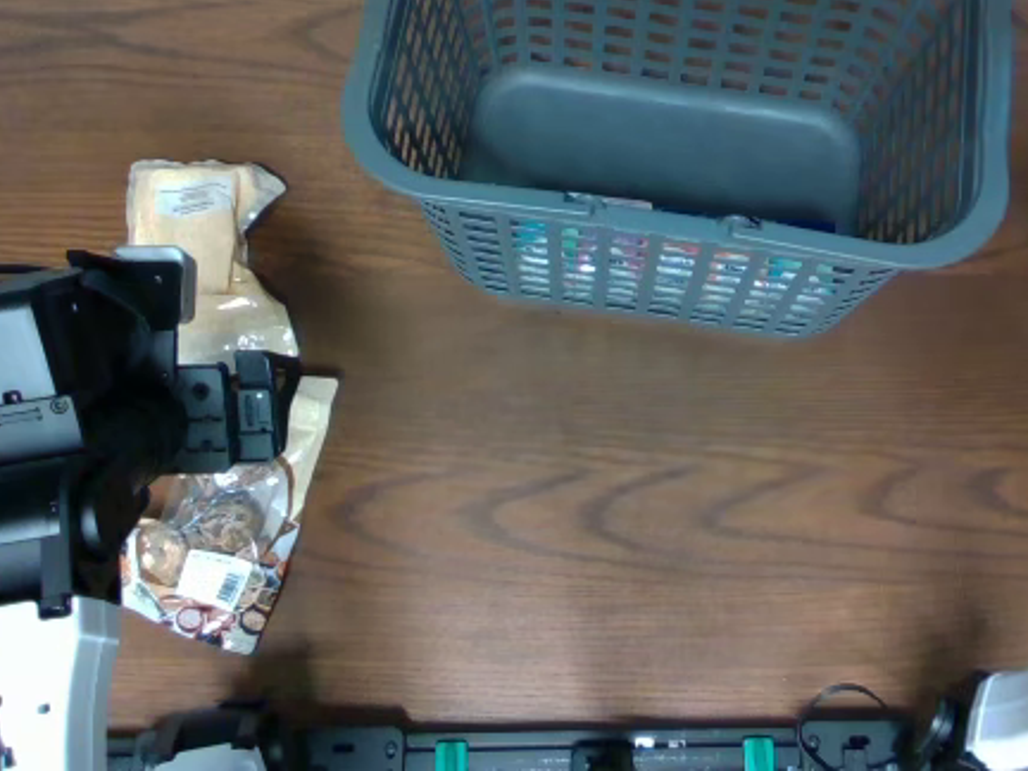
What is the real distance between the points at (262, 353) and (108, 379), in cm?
11.7
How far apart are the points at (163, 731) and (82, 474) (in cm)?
29.9
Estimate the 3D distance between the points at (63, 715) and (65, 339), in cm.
17.1
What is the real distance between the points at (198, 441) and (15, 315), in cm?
16.3
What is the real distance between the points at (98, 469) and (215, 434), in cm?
13.7
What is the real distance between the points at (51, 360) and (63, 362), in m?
0.013
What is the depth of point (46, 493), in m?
0.446
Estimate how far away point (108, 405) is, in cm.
55.6
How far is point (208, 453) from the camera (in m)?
0.623
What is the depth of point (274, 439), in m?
0.641
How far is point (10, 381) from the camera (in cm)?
48.3
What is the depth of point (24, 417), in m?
0.488
